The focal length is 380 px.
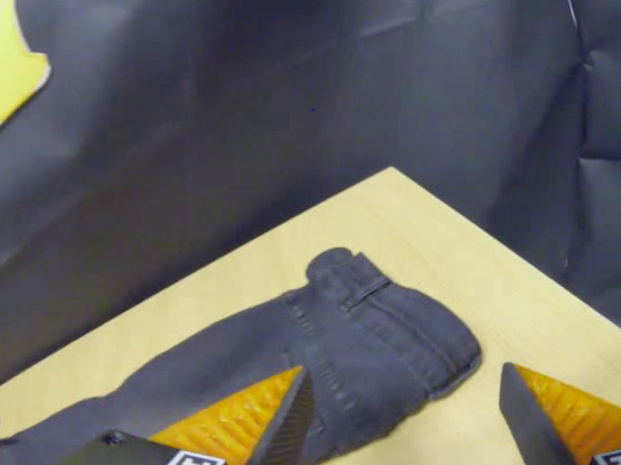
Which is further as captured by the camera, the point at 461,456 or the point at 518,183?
the point at 518,183

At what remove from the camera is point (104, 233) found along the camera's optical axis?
17.90 inches

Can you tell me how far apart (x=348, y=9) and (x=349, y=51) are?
0.063 metres

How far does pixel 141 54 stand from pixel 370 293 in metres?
0.383

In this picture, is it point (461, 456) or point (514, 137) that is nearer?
point (461, 456)

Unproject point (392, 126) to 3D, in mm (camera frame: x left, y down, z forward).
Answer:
(-106, -164, 477)

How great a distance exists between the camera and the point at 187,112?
407 millimetres

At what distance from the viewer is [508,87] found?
1.452 feet

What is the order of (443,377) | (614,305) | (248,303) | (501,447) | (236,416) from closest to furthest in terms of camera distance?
(236,416)
(501,447)
(443,377)
(248,303)
(614,305)

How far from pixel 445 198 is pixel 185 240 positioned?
0.383 m

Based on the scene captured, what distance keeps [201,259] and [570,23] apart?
2.299ft

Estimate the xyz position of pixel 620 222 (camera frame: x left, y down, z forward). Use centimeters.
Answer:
(-59.6, -1.9, 53.8)

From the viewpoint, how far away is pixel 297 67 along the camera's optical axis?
0.410m

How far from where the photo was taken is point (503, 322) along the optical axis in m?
0.210

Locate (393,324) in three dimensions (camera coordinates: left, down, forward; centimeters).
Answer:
(-5.5, 7.3, 24.6)

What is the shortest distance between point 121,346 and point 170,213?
211mm

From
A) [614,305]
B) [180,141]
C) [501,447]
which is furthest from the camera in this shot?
[614,305]

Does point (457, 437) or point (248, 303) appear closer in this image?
point (457, 437)

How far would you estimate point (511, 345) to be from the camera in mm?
192

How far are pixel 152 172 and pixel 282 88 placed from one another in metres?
0.198

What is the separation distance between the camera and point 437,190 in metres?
0.522

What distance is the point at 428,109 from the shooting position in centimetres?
46.5

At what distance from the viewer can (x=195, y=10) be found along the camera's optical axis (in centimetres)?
34.2
